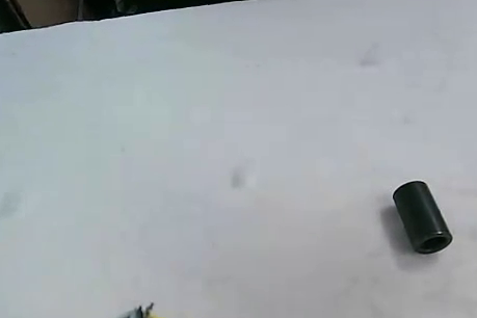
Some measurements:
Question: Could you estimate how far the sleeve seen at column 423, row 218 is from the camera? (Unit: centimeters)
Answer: ~23.0 cm

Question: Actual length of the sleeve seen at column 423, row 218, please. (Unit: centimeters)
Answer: ~3.7 cm

